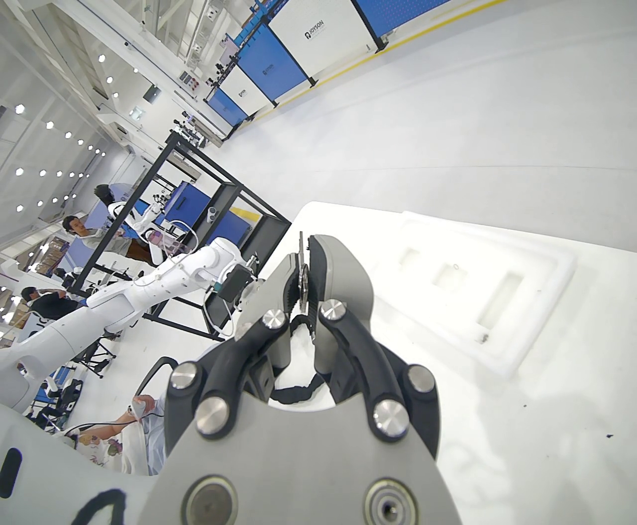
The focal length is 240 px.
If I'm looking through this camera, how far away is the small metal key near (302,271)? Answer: The small metal key near (302,271) lies at roughly 12.1 centimetres from the camera.
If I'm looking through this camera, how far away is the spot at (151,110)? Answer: The spot at (151,110) lies at roughly 548.3 centimetres from the camera.
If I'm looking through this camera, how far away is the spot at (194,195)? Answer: The spot at (194,195) lies at roughly 208.2 centimetres from the camera.
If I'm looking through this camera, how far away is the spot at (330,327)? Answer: The spot at (330,327) lies at roughly 8.3 centimetres from the camera.
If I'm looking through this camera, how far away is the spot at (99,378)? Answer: The spot at (99,378) lies at roughly 376.9 centimetres from the camera.
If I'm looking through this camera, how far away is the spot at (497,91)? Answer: The spot at (497,91) lies at roughly 138.4 centimetres from the camera.
